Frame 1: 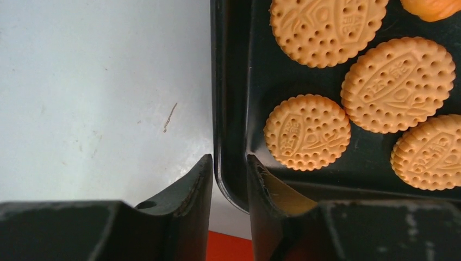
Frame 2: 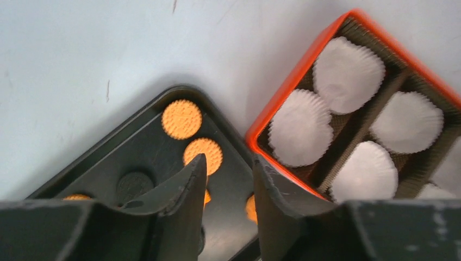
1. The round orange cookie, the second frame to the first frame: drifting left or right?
right
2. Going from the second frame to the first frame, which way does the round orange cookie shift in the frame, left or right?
right
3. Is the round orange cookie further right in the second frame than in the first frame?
no
